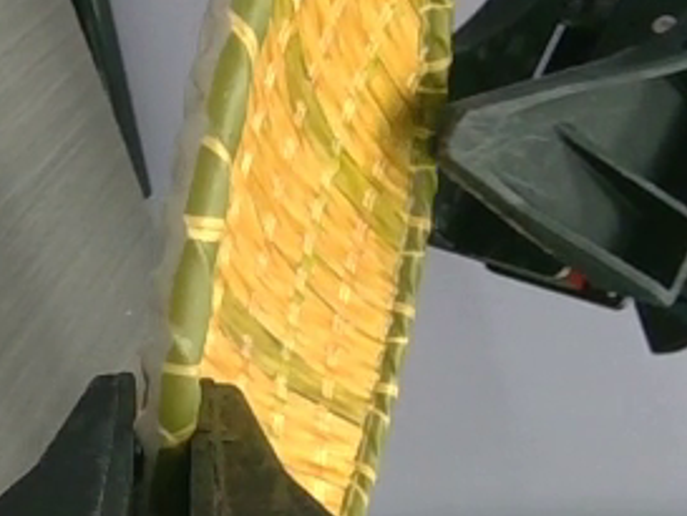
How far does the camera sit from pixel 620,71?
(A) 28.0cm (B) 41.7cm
A
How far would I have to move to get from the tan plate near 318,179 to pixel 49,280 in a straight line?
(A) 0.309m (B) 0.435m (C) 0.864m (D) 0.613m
B
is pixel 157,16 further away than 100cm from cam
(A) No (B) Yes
A
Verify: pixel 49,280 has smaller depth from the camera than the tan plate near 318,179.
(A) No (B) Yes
A
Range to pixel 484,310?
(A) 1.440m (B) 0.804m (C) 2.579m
B
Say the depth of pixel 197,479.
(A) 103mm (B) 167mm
A
